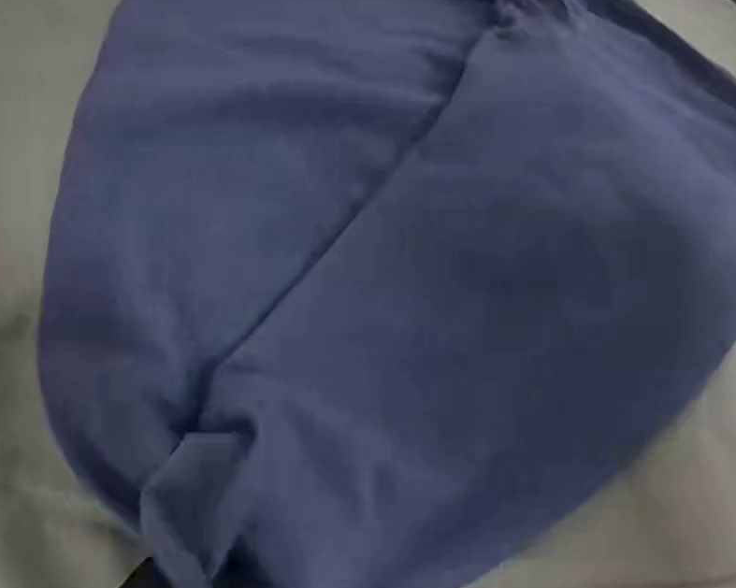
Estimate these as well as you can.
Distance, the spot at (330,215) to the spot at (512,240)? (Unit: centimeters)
7.0 cm
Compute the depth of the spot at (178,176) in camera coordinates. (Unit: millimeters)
176 mm
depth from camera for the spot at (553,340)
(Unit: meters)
0.192 m
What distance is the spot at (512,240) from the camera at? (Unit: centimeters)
20.1 cm
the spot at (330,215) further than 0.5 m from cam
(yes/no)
No
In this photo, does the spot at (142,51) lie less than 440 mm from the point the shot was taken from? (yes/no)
Yes
